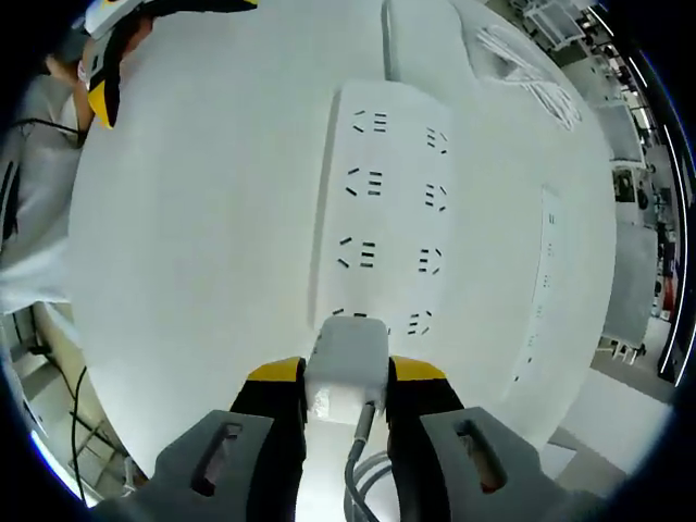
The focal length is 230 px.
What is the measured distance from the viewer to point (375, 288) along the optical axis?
0.15 m

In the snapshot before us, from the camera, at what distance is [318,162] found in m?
0.16

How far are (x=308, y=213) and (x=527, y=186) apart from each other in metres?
0.26

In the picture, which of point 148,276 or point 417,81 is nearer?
point 148,276

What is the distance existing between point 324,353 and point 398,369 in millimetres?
33

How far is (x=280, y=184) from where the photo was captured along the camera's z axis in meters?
0.16

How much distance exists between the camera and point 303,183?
6.30 inches

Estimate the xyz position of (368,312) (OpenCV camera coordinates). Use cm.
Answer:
(1.4, 3.3, 14.7)

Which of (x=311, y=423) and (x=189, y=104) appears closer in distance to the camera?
(x=189, y=104)

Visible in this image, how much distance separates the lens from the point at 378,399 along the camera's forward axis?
8.1 cm

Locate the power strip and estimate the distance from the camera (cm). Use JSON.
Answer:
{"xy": [386, 196], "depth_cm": 14.3}

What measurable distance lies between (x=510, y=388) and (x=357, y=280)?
30.6cm

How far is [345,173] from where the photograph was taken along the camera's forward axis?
14.4 cm

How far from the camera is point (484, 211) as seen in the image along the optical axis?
19.1cm

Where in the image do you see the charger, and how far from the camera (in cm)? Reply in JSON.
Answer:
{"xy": [348, 367], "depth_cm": 8.8}

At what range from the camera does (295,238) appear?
0.16 meters

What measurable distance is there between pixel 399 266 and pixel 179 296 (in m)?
0.17

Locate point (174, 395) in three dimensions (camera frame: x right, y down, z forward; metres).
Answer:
(-0.173, 0.135, 0.154)

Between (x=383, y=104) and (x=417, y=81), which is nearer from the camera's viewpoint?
(x=383, y=104)
